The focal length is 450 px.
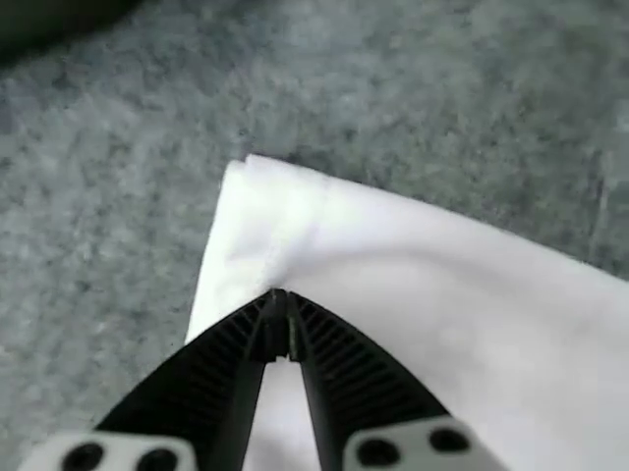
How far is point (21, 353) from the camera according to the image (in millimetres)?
123

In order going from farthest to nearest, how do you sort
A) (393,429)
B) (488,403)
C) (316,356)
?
(488,403), (316,356), (393,429)

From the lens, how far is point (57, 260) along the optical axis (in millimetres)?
117

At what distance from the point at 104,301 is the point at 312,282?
0.182 feet

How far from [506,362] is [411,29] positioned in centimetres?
9.2

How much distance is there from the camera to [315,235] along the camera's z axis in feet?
0.373

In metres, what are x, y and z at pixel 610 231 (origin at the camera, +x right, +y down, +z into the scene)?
(0.080, 0.000, 0.117)

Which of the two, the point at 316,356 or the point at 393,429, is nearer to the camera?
the point at 393,429

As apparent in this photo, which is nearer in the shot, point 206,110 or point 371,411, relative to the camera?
point 371,411

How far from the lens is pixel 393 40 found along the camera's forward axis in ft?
0.349

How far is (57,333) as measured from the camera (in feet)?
0.399

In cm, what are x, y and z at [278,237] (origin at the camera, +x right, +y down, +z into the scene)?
(-0.6, 0.2, 11.4)

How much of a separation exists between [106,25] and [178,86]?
21mm

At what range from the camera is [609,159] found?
11.3 centimetres

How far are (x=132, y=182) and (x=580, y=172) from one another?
0.372ft

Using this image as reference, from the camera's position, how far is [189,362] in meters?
0.097

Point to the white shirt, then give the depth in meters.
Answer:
[442, 285], 0.118 meters

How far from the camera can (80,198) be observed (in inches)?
4.47
